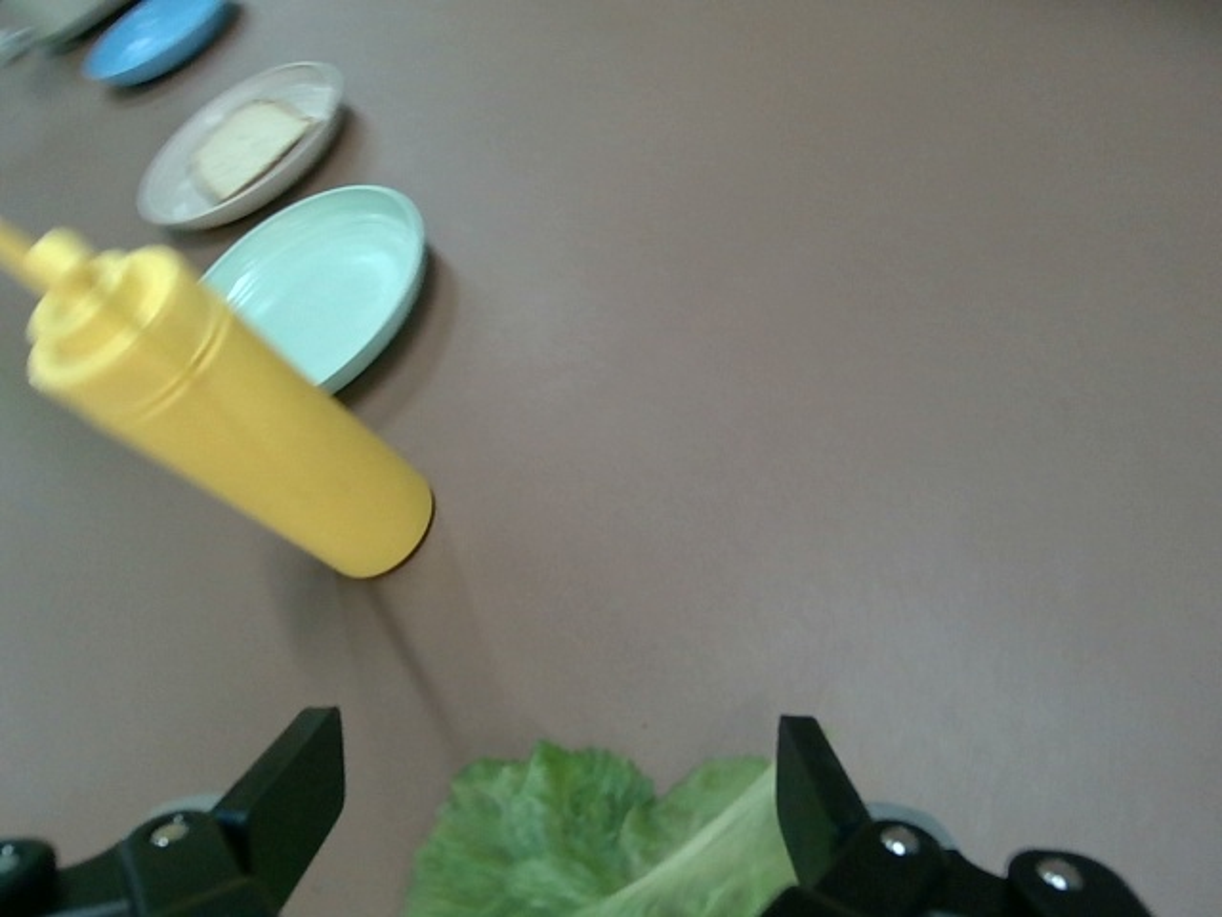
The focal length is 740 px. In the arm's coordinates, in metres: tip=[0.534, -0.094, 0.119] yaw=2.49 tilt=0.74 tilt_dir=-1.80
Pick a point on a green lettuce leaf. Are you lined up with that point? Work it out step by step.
Green lettuce leaf: pixel (558, 831)
Going straight down, the gripper lands at: (699, 792)
Offset right in the image ~ -0.051 m
Offset up in the image ~ -0.010 m
Image right, in the arm's axes = (cos(yaw), sin(yaw)) = (cos(2.49), sin(2.49)) = (-0.795, 0.606)
Image up, in the arm's axes = (-sin(yaw), cos(yaw)) = (-0.606, -0.795)
Move = offset right * image right + offset up * image up = -0.051 * (-0.795, 0.606) + (-0.010) * (-0.606, -0.795) = (0.047, -0.023) m
New position = tip + move = (0.534, -0.094) + (0.047, -0.023) = (0.581, -0.117) m
Distance to move = sqrt(0.047**2 + (-0.023)**2) = 0.052 m
Lined up (within 0.02 m)? 0.052 >= 0.02, so no
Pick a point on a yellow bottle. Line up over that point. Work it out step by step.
Yellow bottle: pixel (142, 348)
Going straight down, the gripper lands at: (699, 792)
Offset right in the image ~ -0.136 m
Offset up in the image ~ 0.123 m
Image right, in the arm's axes = (cos(yaw), sin(yaw)) = (cos(2.49), sin(2.49)) = (-0.795, 0.606)
Image up, in the arm's axes = (-sin(yaw), cos(yaw)) = (-0.606, -0.795)
Move = offset right * image right + offset up * image up = -0.136 * (-0.795, 0.606) + 0.123 * (-0.606, -0.795) = (0.034, -0.180) m
New position = tip + move = (0.534, -0.094) + (0.034, -0.180) = (0.568, -0.274) m
Distance to move = sqrt(0.034**2 + (-0.180)**2) = 0.183 m
Lined up before the move (within 0.02 m)? 0.183 >= 0.02, so no
